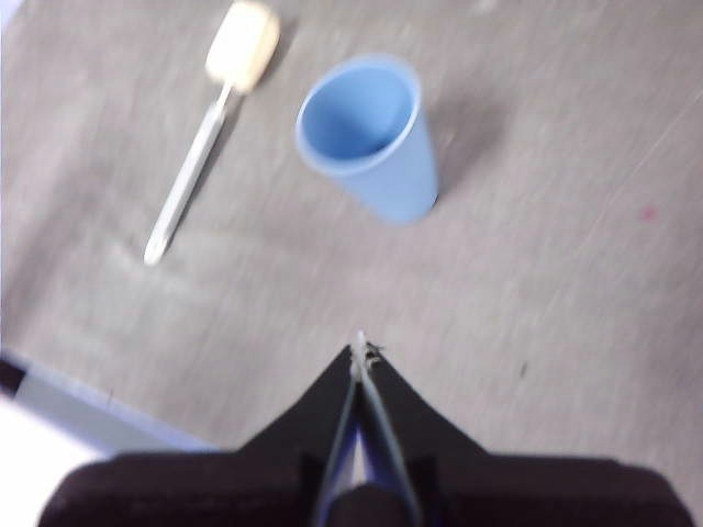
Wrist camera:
the surface at (11, 203) distance from viewpoint:
59.3 centimeters
3D distance between the surface at (66, 253) and the surface at (363, 287):
34.3 centimeters
the cup distance to camera:
38.1 centimeters
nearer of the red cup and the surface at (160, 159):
Not in frame
